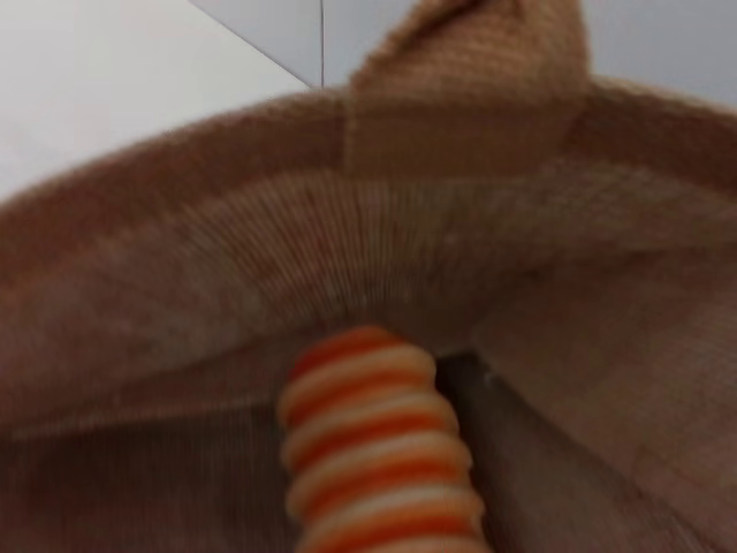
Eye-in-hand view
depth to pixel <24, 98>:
18.7 in.
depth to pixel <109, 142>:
17.6 in.
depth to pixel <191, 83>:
19.6 in.
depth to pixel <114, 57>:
20.4 in.
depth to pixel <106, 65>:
20.0 in.
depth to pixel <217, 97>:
19.2 in.
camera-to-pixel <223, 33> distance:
21.6 in.
